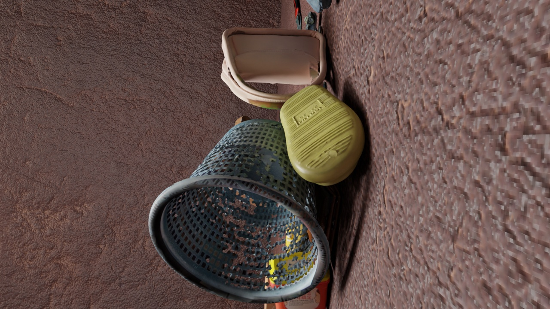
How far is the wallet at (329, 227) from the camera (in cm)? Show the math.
Edges: (332, 185), (332, 265)
True span ≈ 11.9 cm
Apparent span = 265 - 185 = 80 px
Focal length ≈ 390 px
Distance = focal length · true span / apparent span = 390 · 11.9 / 80 = 58.0 cm
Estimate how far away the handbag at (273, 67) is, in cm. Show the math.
Edges: (222, 66), (327, 66)
True span ≈ 18.0 cm
Apparent span = 327 - 222 = 105 px
Distance = focal length · true span / apparent span = 390 · 18.0 / 105 = 66.9 cm
